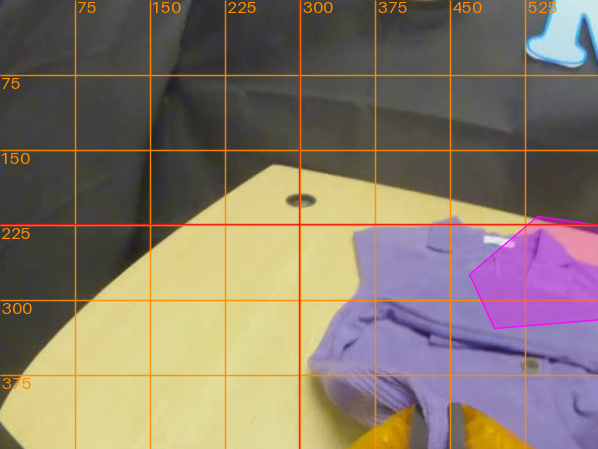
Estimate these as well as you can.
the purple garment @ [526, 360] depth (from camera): 12 inches
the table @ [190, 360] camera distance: 15 inches
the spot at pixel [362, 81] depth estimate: 29 inches
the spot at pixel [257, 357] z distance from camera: 15 inches
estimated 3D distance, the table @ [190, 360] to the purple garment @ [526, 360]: 15 inches
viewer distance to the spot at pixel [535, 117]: 22 inches
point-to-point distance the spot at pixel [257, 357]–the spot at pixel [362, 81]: 26 inches
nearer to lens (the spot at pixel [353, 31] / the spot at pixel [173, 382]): the spot at pixel [173, 382]
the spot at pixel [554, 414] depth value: 10 inches
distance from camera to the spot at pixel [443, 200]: 29 inches
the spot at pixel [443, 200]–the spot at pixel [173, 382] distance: 26 inches
